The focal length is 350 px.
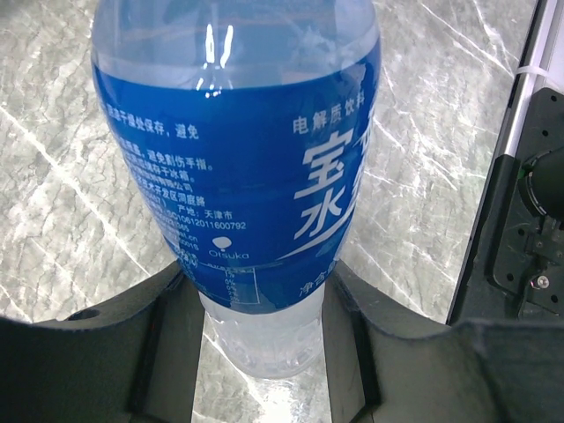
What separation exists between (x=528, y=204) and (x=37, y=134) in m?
0.392

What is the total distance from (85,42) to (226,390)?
287 millimetres

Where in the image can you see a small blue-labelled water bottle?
[239,159]

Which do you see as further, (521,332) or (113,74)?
(113,74)

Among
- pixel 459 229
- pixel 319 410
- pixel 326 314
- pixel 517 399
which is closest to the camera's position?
pixel 517 399

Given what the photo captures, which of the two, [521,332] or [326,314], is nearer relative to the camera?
[521,332]

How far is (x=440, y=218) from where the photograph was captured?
0.284 metres

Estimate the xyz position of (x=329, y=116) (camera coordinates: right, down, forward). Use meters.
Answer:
(0.008, -0.017, 0.059)

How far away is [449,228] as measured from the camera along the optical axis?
0.283 m

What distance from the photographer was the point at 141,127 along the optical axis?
0.057 meters

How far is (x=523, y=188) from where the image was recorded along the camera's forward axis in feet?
0.940

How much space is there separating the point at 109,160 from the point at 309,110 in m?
0.240

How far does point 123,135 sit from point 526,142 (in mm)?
351

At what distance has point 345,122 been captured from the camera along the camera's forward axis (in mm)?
62

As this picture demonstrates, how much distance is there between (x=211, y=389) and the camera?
0.753ft

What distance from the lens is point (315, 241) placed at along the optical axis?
83 millimetres

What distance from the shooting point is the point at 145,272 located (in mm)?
241

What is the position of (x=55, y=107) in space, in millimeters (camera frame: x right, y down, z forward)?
(-171, -80, 259)
